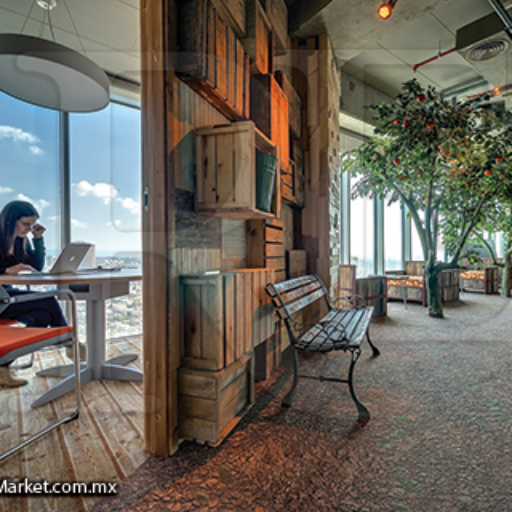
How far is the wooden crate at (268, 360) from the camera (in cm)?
261.3
